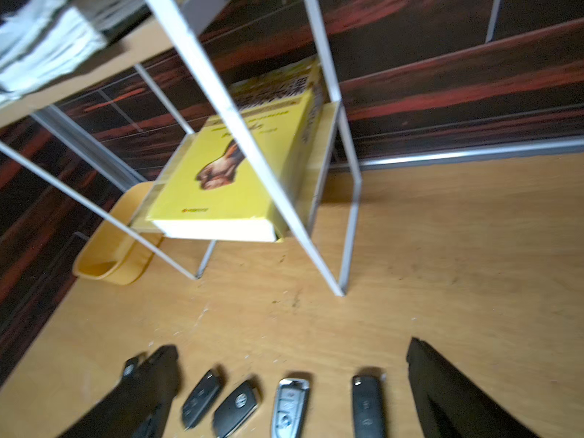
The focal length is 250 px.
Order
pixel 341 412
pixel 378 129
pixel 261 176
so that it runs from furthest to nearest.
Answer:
pixel 378 129 > pixel 341 412 > pixel 261 176

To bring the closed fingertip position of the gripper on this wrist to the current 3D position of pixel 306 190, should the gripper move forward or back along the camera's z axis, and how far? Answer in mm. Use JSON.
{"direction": "forward", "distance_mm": 160}

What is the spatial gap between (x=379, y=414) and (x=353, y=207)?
27.1 cm

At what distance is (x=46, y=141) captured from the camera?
0.618 meters

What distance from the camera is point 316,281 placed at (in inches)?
15.08

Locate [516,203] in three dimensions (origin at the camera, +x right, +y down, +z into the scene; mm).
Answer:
(307, -20, 342)

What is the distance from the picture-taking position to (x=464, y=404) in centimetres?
6.5

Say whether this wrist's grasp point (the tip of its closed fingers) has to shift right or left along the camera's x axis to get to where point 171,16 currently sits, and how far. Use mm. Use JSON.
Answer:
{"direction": "left", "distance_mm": 52}

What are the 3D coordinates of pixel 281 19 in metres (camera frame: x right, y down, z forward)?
(-0.014, -0.253, 0.330)

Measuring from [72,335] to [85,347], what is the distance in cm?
7.2

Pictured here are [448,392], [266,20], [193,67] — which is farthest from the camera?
[266,20]

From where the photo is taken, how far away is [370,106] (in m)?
0.404

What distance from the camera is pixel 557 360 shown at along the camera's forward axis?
0.810 feet

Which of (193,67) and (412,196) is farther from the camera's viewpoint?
(412,196)

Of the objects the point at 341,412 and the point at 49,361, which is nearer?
the point at 341,412

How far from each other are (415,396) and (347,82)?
387mm

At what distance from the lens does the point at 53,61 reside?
0.506ft

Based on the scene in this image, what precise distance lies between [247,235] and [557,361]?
12.79 inches

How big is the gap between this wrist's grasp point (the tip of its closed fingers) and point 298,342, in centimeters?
27.2

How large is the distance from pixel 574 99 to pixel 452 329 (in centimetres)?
33.0

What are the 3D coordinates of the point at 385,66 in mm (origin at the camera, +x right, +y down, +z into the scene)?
(132, -202, 349)

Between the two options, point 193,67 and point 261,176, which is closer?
point 193,67

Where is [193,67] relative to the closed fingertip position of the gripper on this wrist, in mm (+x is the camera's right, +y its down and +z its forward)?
(-47, -120, 24)

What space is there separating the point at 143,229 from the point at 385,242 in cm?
35.6

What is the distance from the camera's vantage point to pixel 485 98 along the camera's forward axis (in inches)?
13.99

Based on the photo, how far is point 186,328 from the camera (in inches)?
16.67

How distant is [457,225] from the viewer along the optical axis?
353 mm
